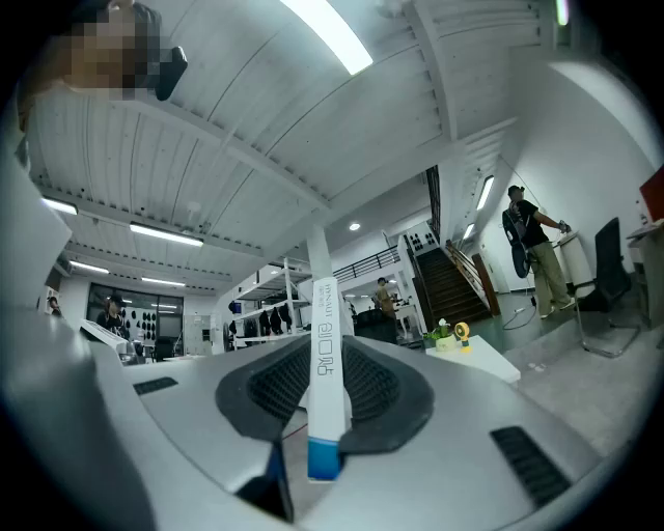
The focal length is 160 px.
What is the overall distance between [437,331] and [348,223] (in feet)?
23.653

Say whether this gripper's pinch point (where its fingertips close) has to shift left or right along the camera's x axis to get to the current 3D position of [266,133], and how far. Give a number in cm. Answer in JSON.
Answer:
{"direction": "left", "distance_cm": 64.5}

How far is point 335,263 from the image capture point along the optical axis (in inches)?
359.12

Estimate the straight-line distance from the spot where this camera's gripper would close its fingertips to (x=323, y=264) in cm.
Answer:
221.8

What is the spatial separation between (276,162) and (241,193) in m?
0.705

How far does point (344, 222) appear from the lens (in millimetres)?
7459

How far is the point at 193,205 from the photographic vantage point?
1.800m

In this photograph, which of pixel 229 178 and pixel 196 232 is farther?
pixel 196 232

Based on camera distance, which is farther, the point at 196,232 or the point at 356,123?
the point at 196,232

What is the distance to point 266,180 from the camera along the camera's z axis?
1.857 m

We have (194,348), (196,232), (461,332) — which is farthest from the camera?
(194,348)

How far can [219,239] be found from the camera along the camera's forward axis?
2.683m

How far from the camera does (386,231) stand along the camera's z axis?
8587mm

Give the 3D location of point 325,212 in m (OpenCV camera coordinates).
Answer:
(-0.067, -0.815, 2.490)

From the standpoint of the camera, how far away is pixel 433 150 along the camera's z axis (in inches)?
61.90

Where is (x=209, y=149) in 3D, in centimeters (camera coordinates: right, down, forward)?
(-130.0, -121.4, 122.9)

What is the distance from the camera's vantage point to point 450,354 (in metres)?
0.638

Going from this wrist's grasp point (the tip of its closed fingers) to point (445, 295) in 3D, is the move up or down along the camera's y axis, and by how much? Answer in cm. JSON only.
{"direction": "down", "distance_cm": 80.7}

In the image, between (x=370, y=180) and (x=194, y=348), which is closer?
(x=370, y=180)

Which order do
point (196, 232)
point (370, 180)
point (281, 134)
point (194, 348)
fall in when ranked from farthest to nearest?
point (194, 348)
point (196, 232)
point (370, 180)
point (281, 134)

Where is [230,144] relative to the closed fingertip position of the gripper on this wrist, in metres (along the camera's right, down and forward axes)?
(-0.943, -1.186, 1.049)

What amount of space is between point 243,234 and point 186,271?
8.290 ft

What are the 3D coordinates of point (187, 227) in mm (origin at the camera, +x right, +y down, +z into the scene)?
(-2486, -601, 2161)

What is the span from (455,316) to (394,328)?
2271 millimetres

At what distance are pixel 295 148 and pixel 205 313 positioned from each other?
5.994m

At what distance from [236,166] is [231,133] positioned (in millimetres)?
568

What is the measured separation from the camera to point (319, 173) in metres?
1.933
